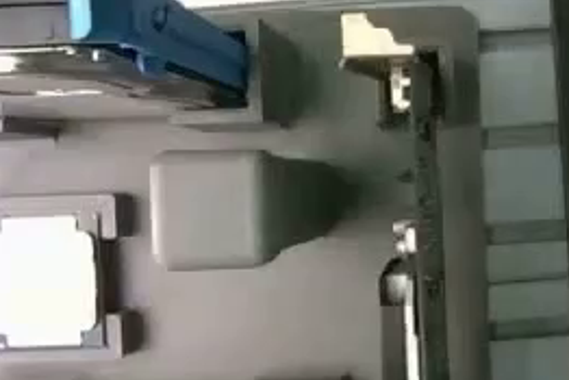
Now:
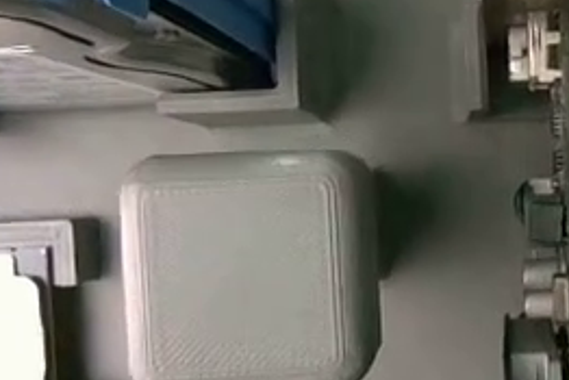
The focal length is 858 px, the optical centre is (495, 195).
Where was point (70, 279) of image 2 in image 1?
[112, 234]
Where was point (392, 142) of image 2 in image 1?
[330, 143]
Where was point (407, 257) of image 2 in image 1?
[343, 219]
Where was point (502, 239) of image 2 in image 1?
[408, 210]
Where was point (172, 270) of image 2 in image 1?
[174, 205]
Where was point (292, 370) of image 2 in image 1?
[230, 253]
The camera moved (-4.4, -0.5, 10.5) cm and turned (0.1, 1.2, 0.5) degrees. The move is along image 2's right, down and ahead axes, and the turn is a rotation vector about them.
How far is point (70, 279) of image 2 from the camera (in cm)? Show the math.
Same point in image 1: (112, 234)
Lens distortion: small
Corrected for the turn = (112, 234) rotated by (-0.1, -1.2, -0.5) degrees = (91, 239)
Disparity in y = 239 - 279 = -40 px
Pixels from centre = 239 - 195 = 44 px
Depth = (focal length · move down - pixels from centre · move ahead) / disparity = (858 · (-0.5) - 44 · 10.5) / (-40) = (-429 - 462) / (-40) = -891 / (-40) = 22.3 cm
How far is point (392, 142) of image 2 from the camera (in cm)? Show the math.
Same point in image 1: (330, 143)
Lens distortion: small
Corrected for the turn = (330, 143) rotated by (-0.1, -1.2, -0.5) degrees = (311, 146)
Disparity in x = 311 - 392 = -81 px
Pixels from centre = 311 - 495 = -184 px
Depth = (focal length · move right - pixels from centre · move ahead) / disparity = (858 · (-4.4) - (-184) · 10.5) / (-81) = (-3775.2 - (-1932)) / (-81) = -1843.2 / (-81) = 22.8 cm
